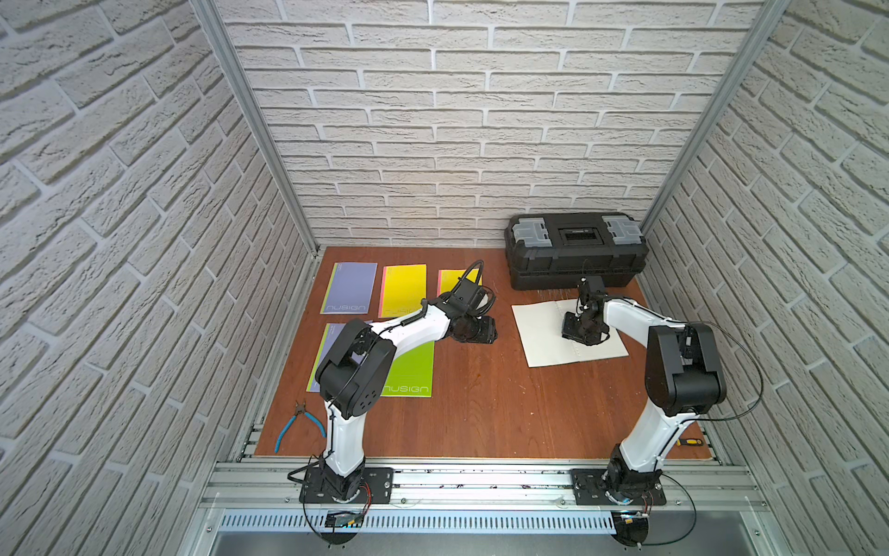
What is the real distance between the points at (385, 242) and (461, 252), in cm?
29.1
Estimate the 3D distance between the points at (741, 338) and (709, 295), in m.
0.142
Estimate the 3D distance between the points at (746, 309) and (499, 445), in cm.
66.4
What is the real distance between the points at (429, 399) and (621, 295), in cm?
53.8
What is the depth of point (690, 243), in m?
0.973
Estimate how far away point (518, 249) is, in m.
1.005
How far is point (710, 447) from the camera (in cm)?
83.6
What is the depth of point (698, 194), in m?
0.940
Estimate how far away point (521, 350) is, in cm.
97.6
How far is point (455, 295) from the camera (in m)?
0.764
